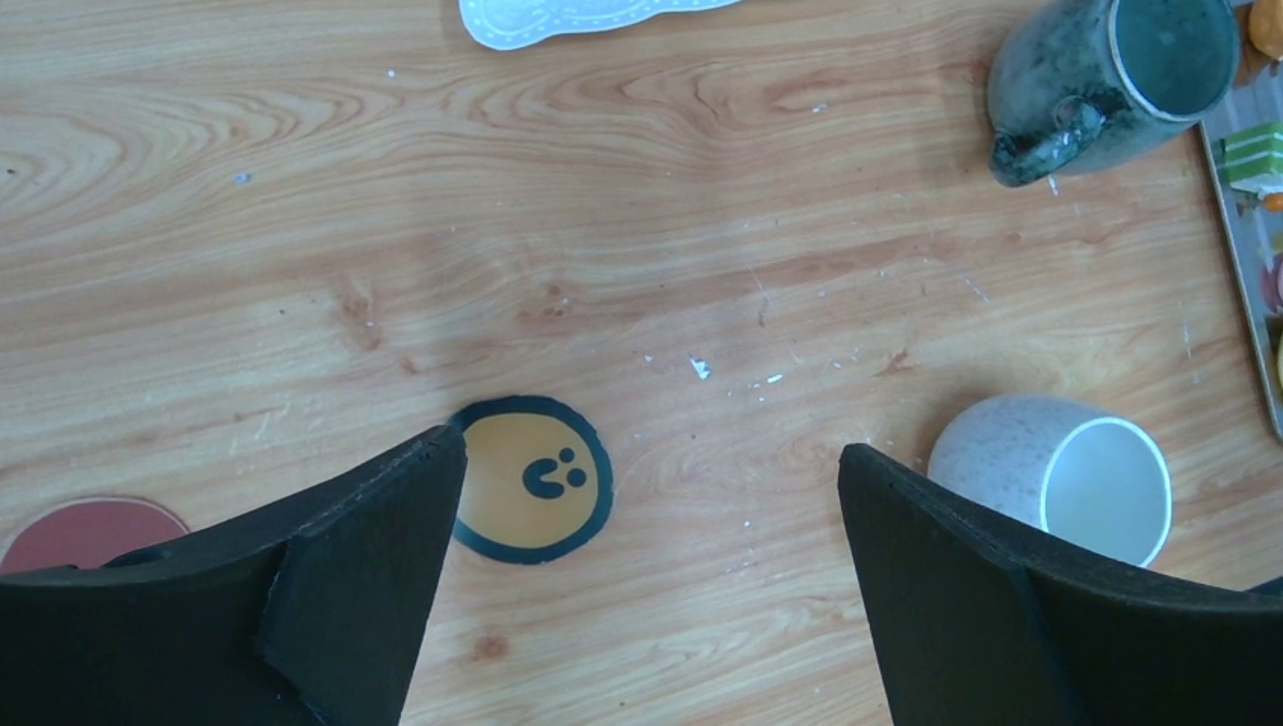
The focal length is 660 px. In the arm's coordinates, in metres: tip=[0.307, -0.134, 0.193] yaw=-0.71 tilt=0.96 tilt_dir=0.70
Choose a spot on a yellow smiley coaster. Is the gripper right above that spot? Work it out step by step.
Yellow smiley coaster: pixel (534, 478)
Going straight down, the gripper lands at: (569, 429)
Gap right in the picture: about -0.017 m
Gap up in the picture: about -0.025 m
Picture right, in the arm's axes = (cos(yaw), sin(yaw)) = (cos(-0.71), sin(-0.71)) = (0.758, -0.652)
Picture up, in the arm's axes = (-sin(yaw), cos(yaw)) = (0.652, 0.758)
Move = gap right * picture right + gap up * picture up = -0.017 * (0.758, -0.652) + (-0.025) * (0.652, 0.758) = (-0.029, -0.008) m
Goal = tip + move = (0.307, -0.134) + (-0.029, -0.008) = (0.278, -0.142) m
Distance to move = sqrt((-0.029)^2 + (-0.008)^2) = 0.030 m
Lined up (within 0.02 m)? 0.030 >= 0.02, so no
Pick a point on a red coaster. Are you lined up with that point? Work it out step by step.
Red coaster: pixel (82, 530)
Going straight down, the gripper lands at: (569, 429)
Gap right in the picture: about -0.209 m
Gap up in the picture: about -0.047 m
Picture right, in the arm's axes = (cos(yaw), sin(yaw)) = (cos(-0.71), sin(-0.71)) = (0.758, -0.652)
Picture up, in the arm's axes = (-sin(yaw), cos(yaw)) = (0.652, 0.758)
Move = gap right * picture right + gap up * picture up = -0.209 * (0.758, -0.652) + (-0.047) * (0.652, 0.758) = (-0.189, 0.101) m
Goal = tip + move = (0.307, -0.134) + (-0.189, 0.101) = (0.118, -0.033) m
Distance to move = sqrt((-0.189)^2 + 0.101^2) = 0.214 m
Lined up (within 0.02 m)? 0.214 >= 0.02, so no
